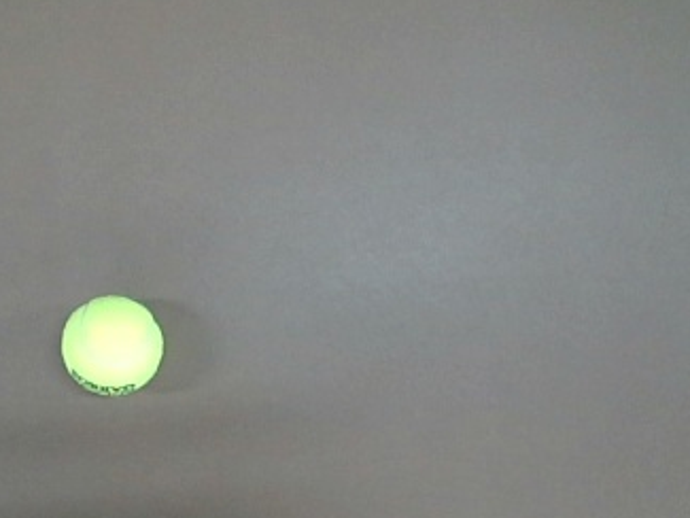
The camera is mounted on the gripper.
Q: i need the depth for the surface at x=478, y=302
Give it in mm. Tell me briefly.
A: From the lens, the surface at x=478, y=302 is about 603 millimeters away.
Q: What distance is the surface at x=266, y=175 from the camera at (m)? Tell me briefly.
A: The surface at x=266, y=175 has a depth from the camera of 0.59 meters.
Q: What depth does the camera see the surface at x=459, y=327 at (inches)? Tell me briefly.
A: The surface at x=459, y=327 sits 24 inches from the camera.
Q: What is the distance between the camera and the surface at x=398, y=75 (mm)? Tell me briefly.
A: The camera sees the surface at x=398, y=75 at a depth of 607 millimeters.
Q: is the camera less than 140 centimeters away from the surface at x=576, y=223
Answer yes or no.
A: Yes
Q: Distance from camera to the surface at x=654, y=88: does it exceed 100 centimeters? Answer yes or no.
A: No
